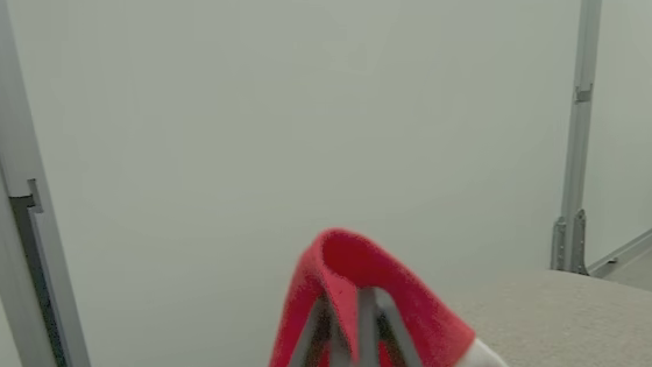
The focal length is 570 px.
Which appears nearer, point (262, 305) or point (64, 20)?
point (64, 20)

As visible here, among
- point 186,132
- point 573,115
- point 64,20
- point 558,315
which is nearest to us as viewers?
point 558,315

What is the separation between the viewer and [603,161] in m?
1.27

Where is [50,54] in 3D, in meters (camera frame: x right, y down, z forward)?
(-0.264, -0.123, 0.587)

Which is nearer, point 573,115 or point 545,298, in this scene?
point 545,298

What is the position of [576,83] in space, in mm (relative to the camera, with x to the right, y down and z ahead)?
(511, -203, 1154)

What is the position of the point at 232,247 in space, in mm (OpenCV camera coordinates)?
(-119, 83, 739)

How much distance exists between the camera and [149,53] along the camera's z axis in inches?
25.30

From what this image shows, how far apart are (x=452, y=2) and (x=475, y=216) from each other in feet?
1.21

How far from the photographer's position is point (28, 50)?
1.889ft

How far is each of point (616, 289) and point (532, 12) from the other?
2.004 feet

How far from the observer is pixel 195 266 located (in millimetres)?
711

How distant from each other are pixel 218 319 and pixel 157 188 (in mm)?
193

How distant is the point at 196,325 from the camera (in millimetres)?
723

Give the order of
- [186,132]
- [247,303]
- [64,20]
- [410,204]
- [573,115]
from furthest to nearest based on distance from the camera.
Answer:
1. [573,115]
2. [410,204]
3. [247,303]
4. [186,132]
5. [64,20]

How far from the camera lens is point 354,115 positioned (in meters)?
0.83

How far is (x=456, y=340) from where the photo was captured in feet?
0.37

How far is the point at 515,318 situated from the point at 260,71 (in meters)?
0.42

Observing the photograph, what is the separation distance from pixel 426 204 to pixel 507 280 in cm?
32.6

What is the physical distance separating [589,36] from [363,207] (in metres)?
0.63

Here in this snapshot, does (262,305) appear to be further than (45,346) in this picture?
Yes

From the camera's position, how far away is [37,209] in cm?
59.8

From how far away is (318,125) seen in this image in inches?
31.15
